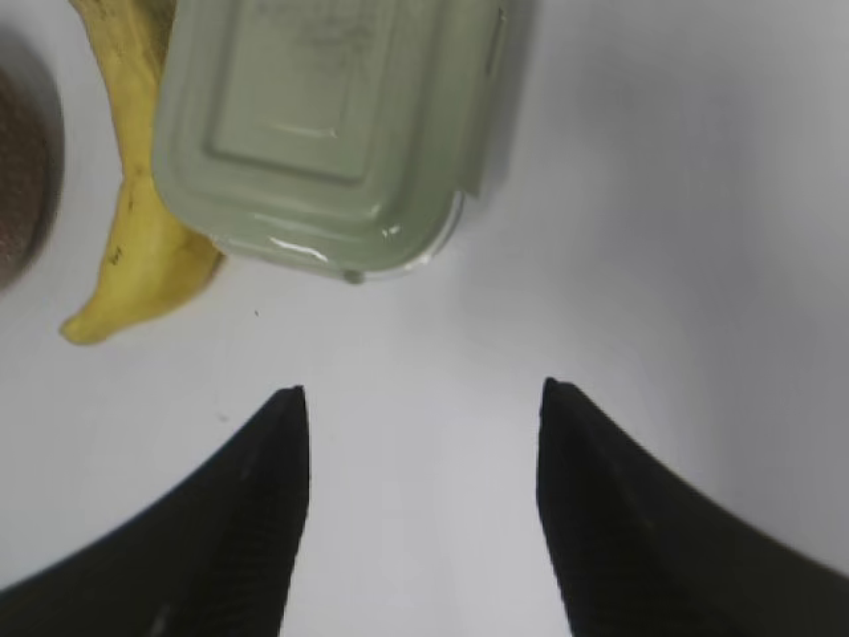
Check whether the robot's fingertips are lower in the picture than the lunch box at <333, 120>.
yes
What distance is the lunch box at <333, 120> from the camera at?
about 0.19 metres
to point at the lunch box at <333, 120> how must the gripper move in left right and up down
0.02 metres to the left, 0.04 metres up
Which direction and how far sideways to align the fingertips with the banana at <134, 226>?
0.10 metres to the left
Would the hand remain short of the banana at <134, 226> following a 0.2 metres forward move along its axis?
no
